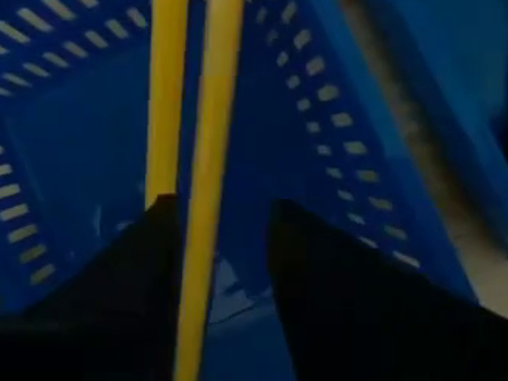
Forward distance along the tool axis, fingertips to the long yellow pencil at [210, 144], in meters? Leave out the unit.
0.008
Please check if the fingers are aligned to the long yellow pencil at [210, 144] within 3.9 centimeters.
yes
